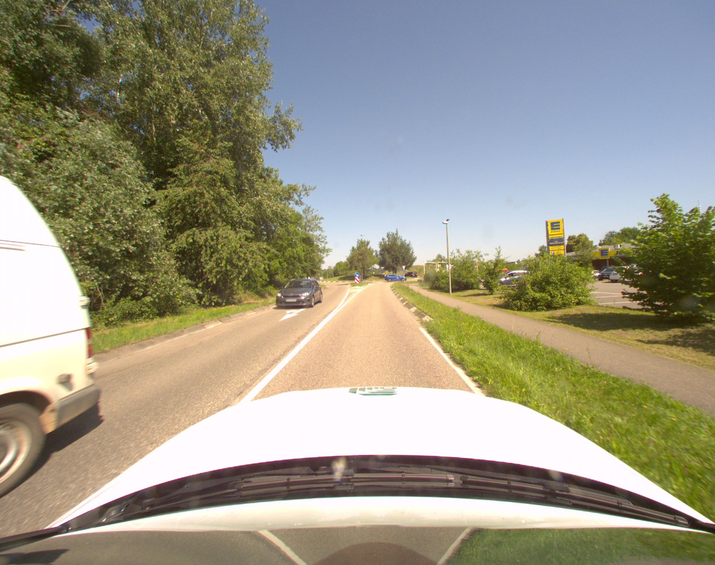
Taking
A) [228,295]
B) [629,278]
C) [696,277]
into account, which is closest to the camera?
[696,277]

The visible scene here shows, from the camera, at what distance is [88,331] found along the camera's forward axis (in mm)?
2906

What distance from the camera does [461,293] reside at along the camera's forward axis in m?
25.3

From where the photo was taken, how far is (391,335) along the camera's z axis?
739 cm

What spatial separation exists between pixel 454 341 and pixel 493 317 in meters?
5.50

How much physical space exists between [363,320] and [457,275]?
64.1 feet

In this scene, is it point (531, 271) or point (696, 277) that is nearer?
point (696, 277)

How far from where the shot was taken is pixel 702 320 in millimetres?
7811

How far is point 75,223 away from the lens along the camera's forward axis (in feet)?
9.91

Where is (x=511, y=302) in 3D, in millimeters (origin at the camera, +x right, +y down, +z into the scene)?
(7139, 919, 13498)

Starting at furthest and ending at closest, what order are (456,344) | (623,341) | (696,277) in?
(696,277) > (623,341) > (456,344)

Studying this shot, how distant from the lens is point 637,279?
8310 millimetres

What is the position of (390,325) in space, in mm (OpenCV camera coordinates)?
(1010, 1273, 8880)

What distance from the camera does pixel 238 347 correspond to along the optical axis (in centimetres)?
663

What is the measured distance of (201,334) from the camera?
326 inches

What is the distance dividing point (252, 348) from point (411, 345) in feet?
11.2

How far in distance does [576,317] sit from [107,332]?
12870mm

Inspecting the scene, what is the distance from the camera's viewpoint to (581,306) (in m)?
12.5

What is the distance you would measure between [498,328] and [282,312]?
8774 mm

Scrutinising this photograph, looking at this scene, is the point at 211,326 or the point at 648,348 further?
the point at 211,326

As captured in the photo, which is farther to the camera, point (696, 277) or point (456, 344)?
point (696, 277)

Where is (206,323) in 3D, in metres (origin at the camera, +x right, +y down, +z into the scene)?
(-4.73, 1.26, 9.59)

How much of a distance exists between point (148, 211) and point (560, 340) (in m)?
15.1
